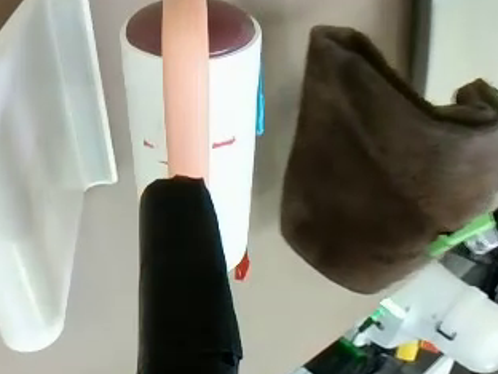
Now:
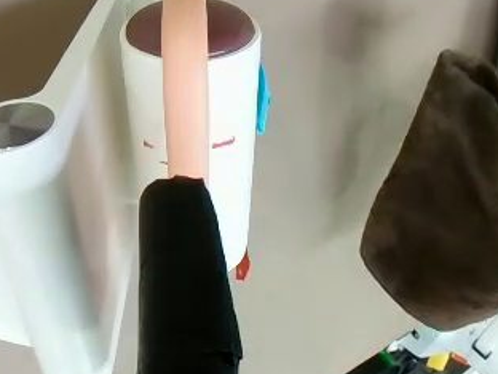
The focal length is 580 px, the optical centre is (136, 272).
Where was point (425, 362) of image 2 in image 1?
[394, 353]
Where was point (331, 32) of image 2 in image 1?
hidden
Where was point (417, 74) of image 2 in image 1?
hidden
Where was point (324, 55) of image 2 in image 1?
hidden
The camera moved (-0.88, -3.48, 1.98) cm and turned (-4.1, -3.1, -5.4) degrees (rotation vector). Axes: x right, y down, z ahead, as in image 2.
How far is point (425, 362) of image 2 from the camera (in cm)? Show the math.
Match in image 1: (394, 353)
Lens distortion: too large to triangulate
Depth ≈ 98.7 cm
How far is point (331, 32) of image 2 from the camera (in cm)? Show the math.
Match in image 1: hidden, so can't triangulate
Depth ≈ 27.3 cm
